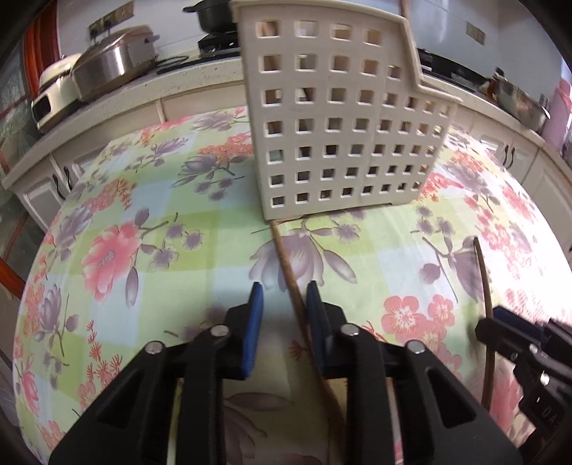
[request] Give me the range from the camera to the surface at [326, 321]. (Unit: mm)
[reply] 84 mm
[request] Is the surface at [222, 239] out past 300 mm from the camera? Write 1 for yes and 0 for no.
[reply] 0
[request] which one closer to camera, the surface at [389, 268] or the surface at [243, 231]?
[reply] the surface at [389, 268]
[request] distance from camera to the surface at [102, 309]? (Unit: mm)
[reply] 120 mm
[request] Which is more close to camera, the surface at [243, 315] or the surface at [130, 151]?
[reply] the surface at [243, 315]
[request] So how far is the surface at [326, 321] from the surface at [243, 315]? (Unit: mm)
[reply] 35 mm
